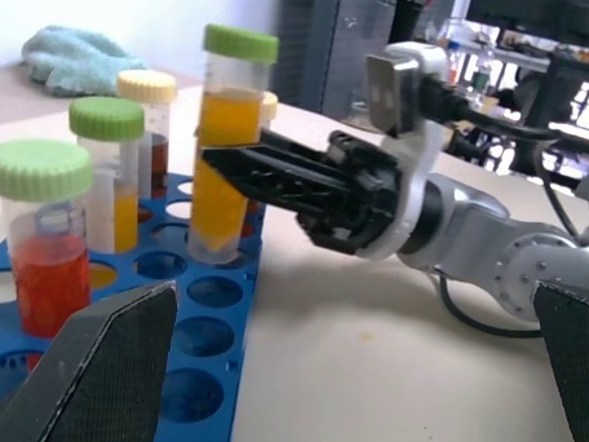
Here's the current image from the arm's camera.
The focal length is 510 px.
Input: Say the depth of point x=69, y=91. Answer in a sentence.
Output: The range from the camera to point x=69, y=91 is 63.5 cm.
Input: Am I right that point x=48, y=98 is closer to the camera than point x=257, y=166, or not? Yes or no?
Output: No.
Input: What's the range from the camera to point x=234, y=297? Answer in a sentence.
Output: The z-distance from the camera to point x=234, y=297 is 26.0 cm.
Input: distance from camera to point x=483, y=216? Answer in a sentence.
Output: Looking through the camera, point x=483, y=216 is about 29.9 cm away.
